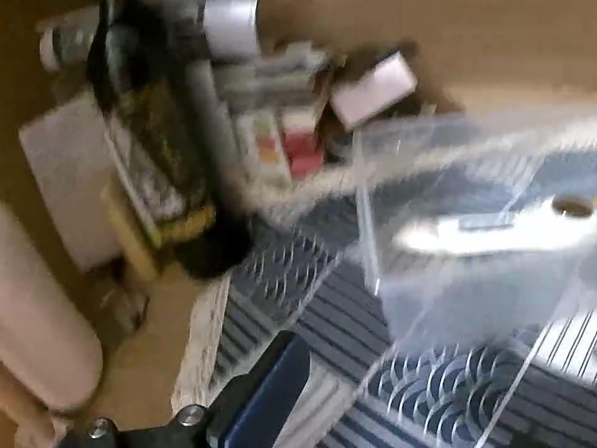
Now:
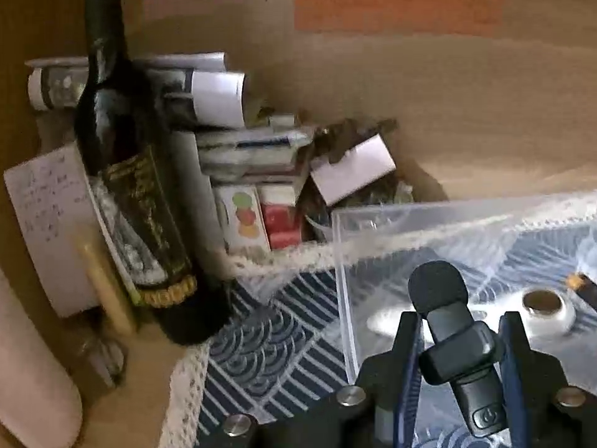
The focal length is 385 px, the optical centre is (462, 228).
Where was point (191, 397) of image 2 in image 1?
[211, 330]
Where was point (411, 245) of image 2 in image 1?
[436, 166]
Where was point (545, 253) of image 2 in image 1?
[574, 172]
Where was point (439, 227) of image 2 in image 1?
[464, 148]
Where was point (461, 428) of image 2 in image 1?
[489, 346]
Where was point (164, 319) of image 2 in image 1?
[185, 256]
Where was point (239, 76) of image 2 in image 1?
[251, 3]
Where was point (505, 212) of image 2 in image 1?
[530, 130]
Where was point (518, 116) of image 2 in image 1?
[540, 37]
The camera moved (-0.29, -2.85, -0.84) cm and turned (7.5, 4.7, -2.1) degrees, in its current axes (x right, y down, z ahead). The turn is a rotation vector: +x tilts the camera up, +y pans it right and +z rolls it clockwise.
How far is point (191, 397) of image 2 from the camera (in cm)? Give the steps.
Match in image 1: (211, 330)
Lens distortion: too large to triangulate
Depth by eye ≈ 20.2 cm
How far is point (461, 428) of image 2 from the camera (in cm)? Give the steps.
Match in image 1: (489, 346)
Lens distortion: too large to triangulate
Depth by eye ≈ 22.1 cm
